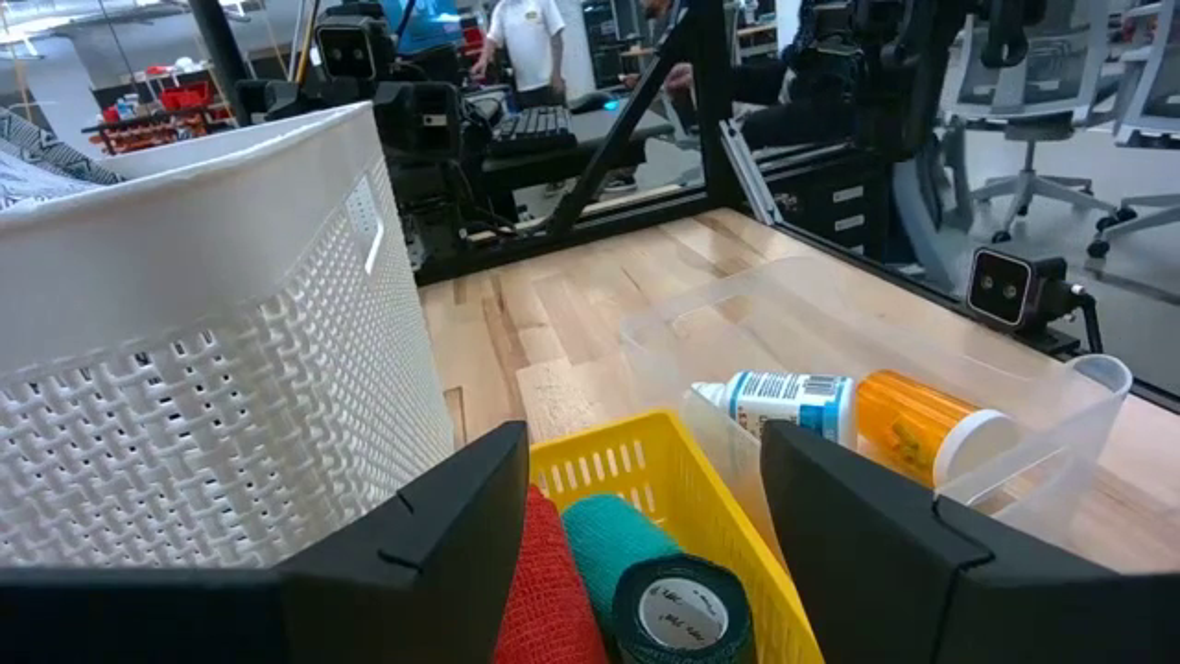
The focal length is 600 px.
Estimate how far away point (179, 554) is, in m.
0.122
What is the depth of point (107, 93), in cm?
422.3
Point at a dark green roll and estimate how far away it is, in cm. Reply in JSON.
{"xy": [683, 620], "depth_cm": 20.6}
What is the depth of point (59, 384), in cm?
10.3
